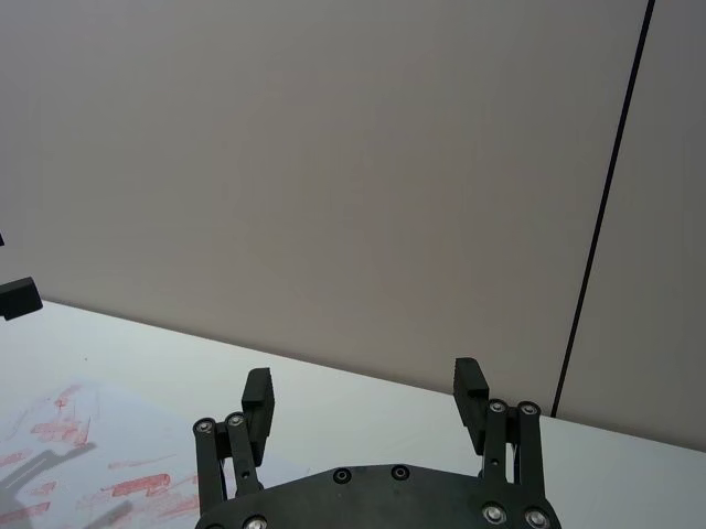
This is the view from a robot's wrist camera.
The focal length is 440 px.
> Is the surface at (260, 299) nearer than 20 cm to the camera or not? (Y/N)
N.
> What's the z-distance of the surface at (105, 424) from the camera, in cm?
39.3
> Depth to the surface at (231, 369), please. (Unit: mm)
481
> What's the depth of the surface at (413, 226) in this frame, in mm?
444
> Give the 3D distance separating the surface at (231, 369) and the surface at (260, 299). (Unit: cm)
8.8
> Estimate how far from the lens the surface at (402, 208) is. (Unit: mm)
441
